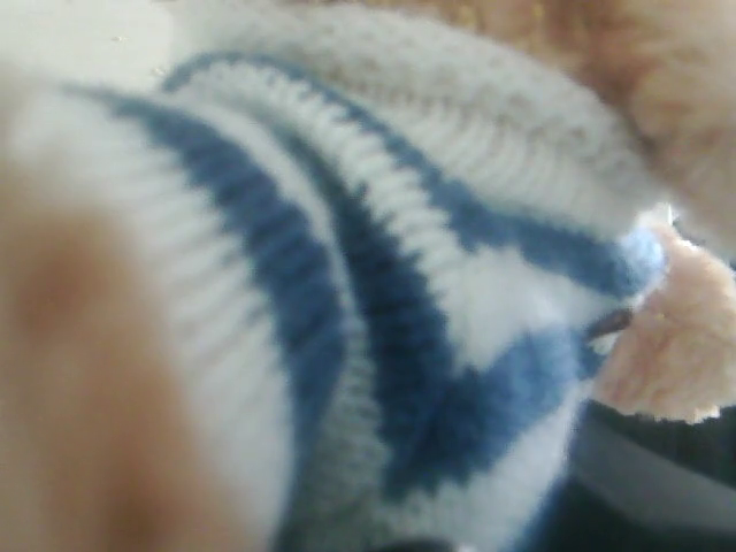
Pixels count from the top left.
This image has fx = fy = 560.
depth of point (130,75) (centimeters): 23.5
point (67,67) distance to camera (centimeters): 21.5
depth to point (113,56) (centimeters): 23.0
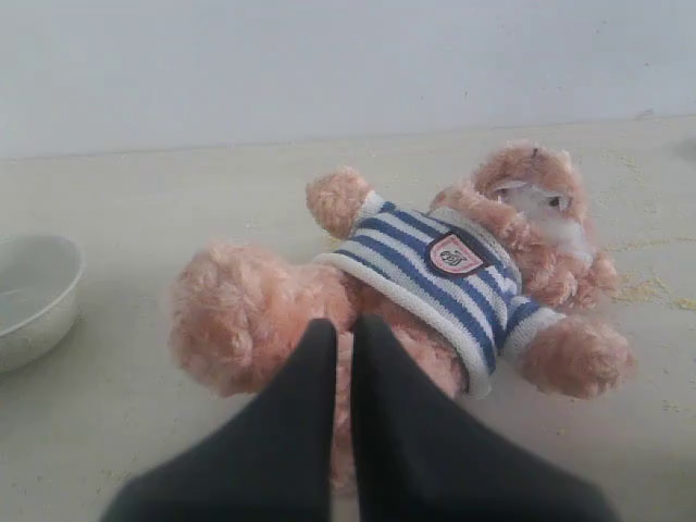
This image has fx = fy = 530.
depth of the teddy bear at (435,273) (centimeters): 29.6
point (529,56) distance to camera (centimeters): 63.9
depth to point (566,421) (centimeters): 31.1
